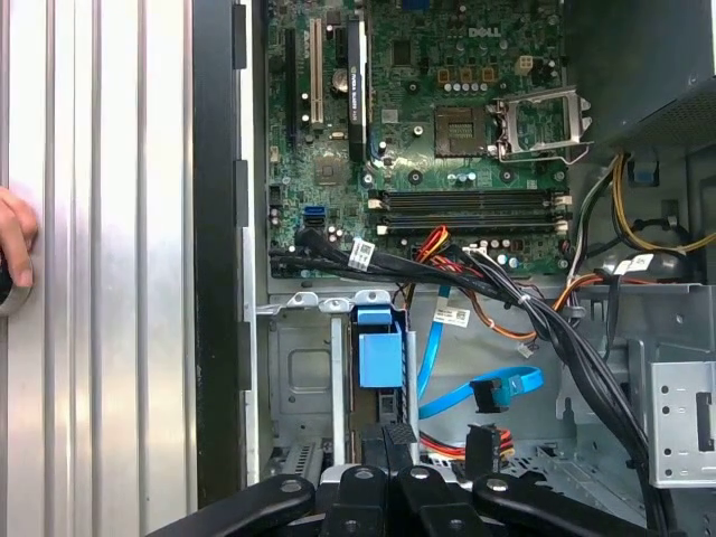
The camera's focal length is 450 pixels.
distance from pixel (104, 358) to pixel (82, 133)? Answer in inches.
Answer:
The distance is about 8in.
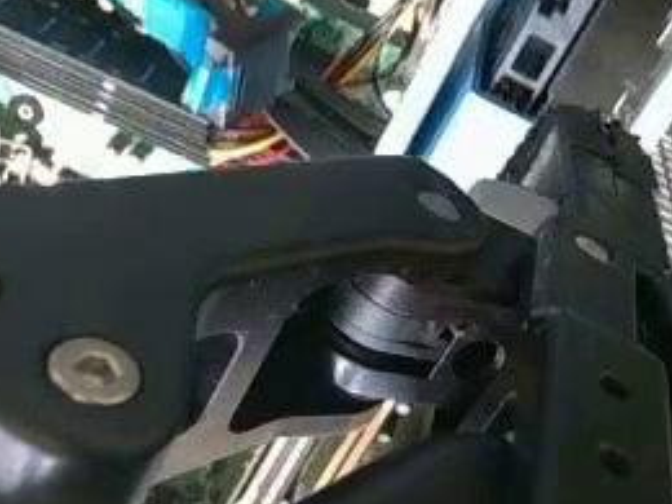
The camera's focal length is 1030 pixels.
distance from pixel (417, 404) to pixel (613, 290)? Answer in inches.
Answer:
The distance is about 1in.
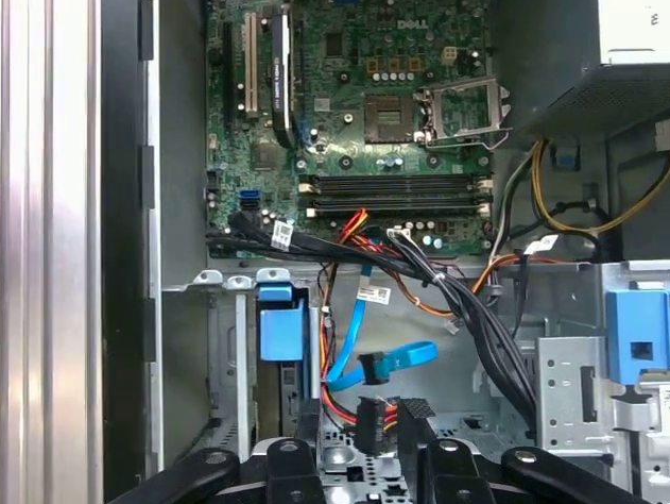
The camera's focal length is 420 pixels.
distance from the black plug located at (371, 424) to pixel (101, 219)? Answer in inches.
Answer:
The distance is about 6in.
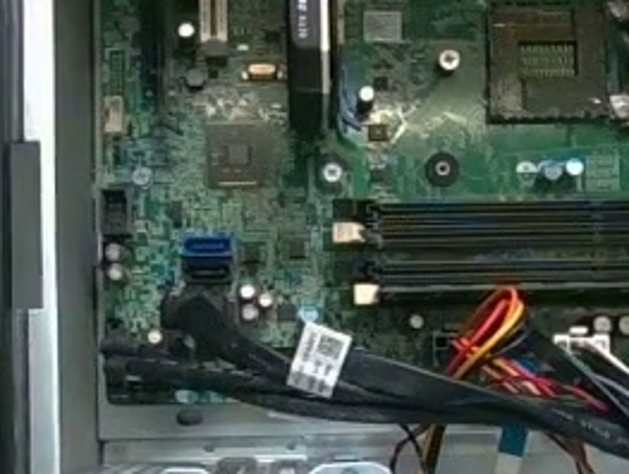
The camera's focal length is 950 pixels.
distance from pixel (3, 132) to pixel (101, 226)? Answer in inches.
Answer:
The distance is about 6in.
